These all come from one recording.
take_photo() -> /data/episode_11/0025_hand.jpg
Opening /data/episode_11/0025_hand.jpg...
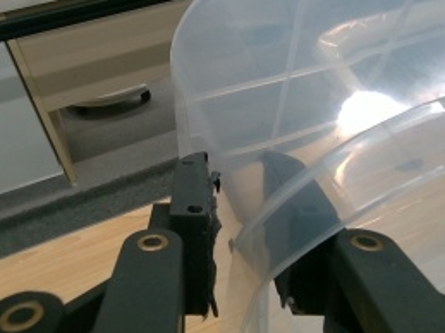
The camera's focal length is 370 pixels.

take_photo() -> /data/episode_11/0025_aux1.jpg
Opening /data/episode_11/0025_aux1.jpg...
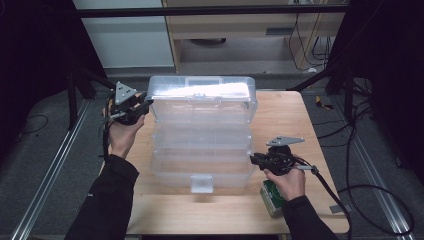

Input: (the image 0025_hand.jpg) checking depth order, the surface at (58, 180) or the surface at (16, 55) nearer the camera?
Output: surface at (16, 55)
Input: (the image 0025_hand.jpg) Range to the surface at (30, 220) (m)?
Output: 1.34
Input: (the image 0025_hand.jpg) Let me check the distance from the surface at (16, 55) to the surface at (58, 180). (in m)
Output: 0.50
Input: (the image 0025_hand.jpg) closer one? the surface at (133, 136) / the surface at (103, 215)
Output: surface at (103, 215)
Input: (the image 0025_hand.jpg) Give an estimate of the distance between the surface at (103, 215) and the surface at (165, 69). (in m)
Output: 0.59
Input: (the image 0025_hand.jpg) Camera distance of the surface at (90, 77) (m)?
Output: 1.29
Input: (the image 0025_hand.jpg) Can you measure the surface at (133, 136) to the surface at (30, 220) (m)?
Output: 0.58
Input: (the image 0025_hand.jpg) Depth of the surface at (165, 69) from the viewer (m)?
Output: 1.40
